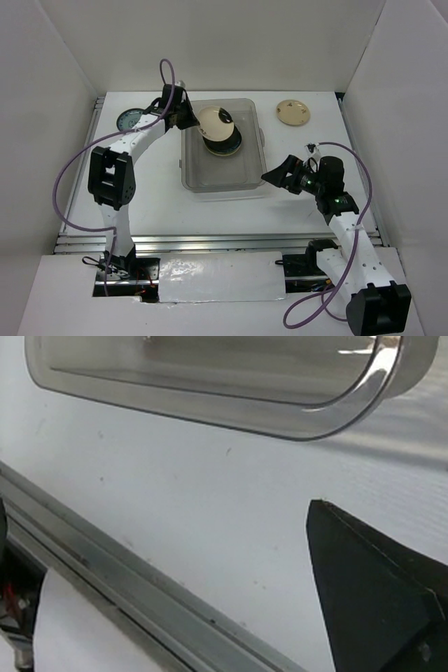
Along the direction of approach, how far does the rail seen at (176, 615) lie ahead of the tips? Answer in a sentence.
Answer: The forward distance from the fingertips along the approach axis to the rail seen at (176, 615) is 7.7 cm.
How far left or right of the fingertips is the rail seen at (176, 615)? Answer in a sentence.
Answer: The left-right offset of the rail seen at (176, 615) with respect to the end effector is 0.7 cm right.
